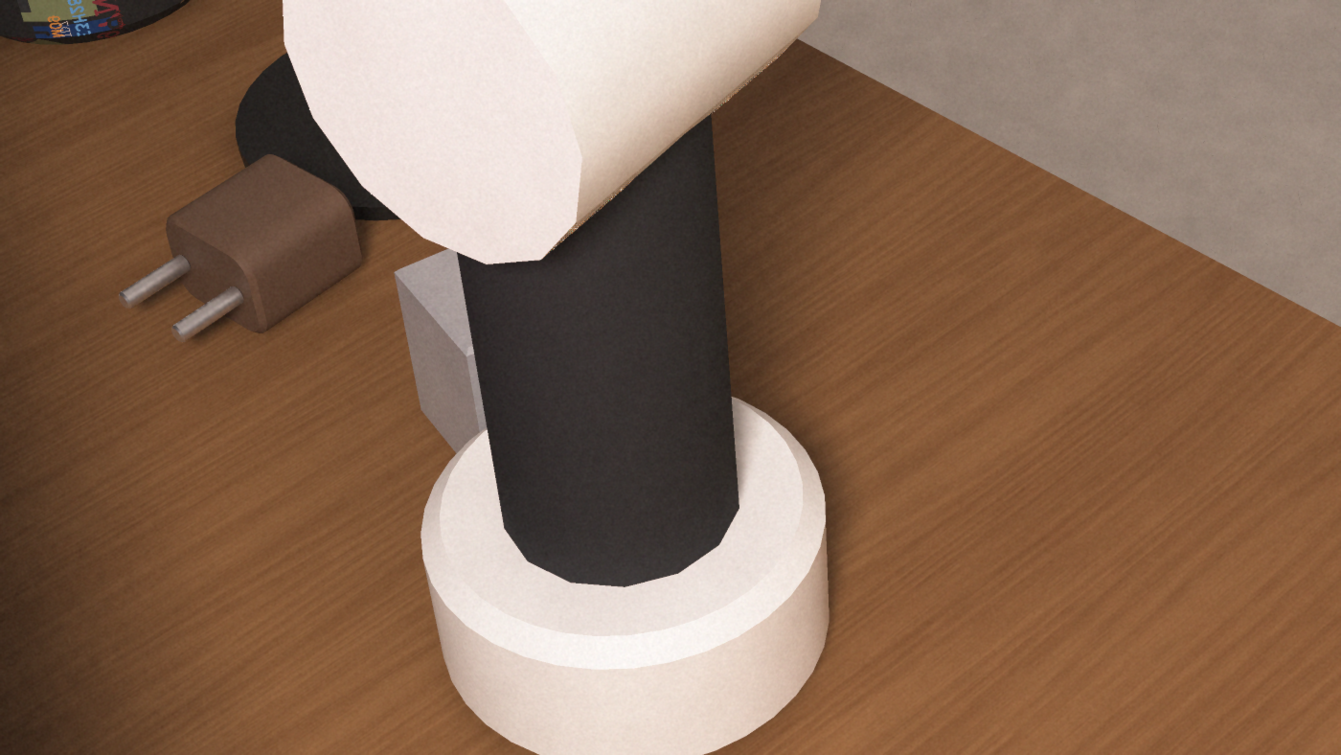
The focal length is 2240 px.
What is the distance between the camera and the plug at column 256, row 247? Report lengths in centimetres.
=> It's roughly 49.5 cm from the lens.
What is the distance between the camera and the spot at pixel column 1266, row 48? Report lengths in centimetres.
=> It's roughly 217.9 cm from the lens.
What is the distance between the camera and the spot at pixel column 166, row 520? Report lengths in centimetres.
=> It's roughly 46.6 cm from the lens.
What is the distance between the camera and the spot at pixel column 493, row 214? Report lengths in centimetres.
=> It's roughly 32.9 cm from the lens.
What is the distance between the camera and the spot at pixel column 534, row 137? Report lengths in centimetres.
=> It's roughly 31.2 cm from the lens.
